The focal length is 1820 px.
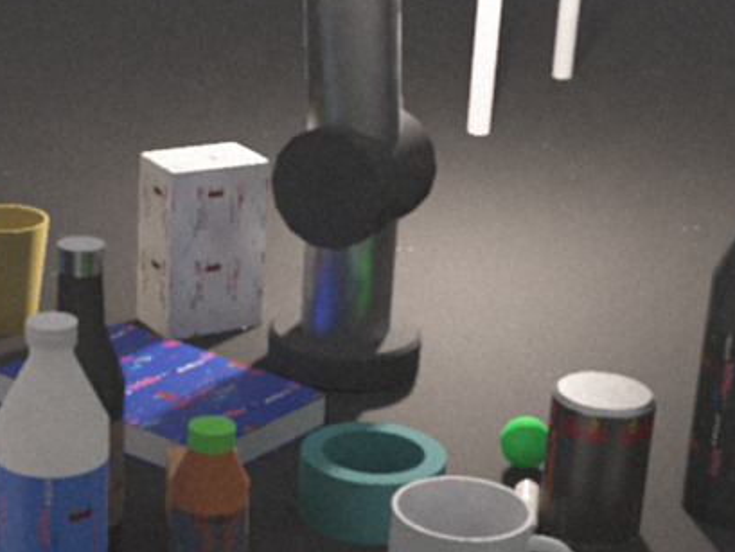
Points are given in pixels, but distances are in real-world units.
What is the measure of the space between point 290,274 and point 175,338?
219 mm

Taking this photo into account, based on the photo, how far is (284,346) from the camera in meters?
1.556

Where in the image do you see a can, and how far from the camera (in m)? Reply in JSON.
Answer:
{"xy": [597, 461], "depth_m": 1.280}

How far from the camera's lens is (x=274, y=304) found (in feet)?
5.703

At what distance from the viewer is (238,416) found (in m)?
1.420

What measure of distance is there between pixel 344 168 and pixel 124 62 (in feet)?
4.020

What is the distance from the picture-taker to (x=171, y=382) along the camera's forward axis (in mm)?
1475

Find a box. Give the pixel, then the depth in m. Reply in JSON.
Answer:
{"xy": [202, 240], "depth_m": 1.619}

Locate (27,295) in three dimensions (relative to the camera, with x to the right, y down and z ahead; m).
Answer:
(-0.302, 0.017, 1.614)

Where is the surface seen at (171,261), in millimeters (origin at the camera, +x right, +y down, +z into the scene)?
(-173, -13, 1608)

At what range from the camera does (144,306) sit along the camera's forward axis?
65.47 inches

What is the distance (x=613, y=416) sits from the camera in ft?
4.163

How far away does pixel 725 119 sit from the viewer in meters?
2.545

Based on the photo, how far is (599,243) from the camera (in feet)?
6.502
